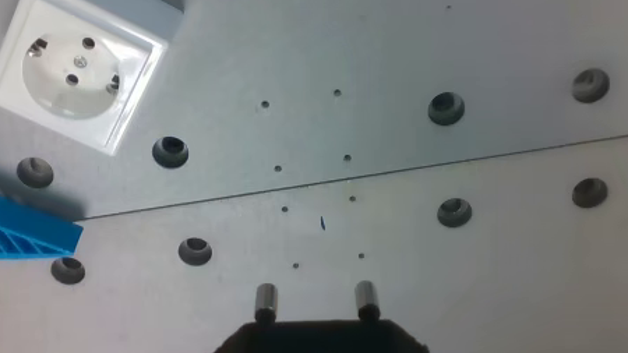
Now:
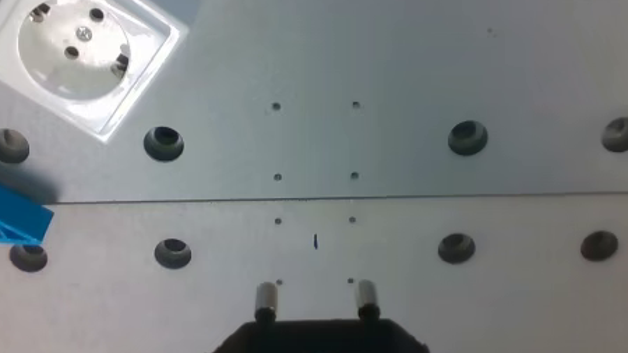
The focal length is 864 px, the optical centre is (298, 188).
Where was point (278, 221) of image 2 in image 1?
[285, 209]
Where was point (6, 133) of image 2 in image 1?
[32, 161]
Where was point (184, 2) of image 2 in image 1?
[163, 20]
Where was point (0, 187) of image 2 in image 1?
[32, 210]
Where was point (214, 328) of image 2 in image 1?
[243, 316]
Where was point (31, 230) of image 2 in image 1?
[63, 244]
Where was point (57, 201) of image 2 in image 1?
[85, 217]
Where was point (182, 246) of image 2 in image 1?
[203, 244]
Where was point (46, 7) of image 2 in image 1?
[43, 42]
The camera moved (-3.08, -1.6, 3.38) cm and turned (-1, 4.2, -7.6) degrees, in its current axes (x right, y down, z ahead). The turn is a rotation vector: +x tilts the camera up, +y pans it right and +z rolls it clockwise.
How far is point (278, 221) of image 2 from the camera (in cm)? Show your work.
In image 1: (285, 209)
Lens distortion: small
Corrected for the turn = (285, 209) rotated by (1, -4.2, 7.6) degrees = (220, 188)
Disparity in x = 220 - 278 = -58 px
Pixels from centre = 220 - 298 = -78 px
Depth = (focal length * move right - pixels from centre * move ahead) / disparity = (864 * (-3.08) - (-78) * 3.38) / (-58) = (-2661.12 - (-263.64)) / (-58) = -2397.48 / (-58) = 41.3 cm
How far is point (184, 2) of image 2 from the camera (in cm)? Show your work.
In image 1: (163, 20)
Lens distortion: small
Corrected for the turn = (163, 20) rotated by (1, -4.2, 7.6) degrees = (122, -19)
Disparity in x = 122 - 184 = -62 px
Pixels from centre = 122 - 298 = -176 px
Depth = (focal length * move right - pixels from centre * move ahead) / disparity = (864 * (-3.08) - (-176) * 3.38) / (-62) = (-2661.12 - (-594.88)) / (-62) = -2066.24 / (-62) = 33.3 cm
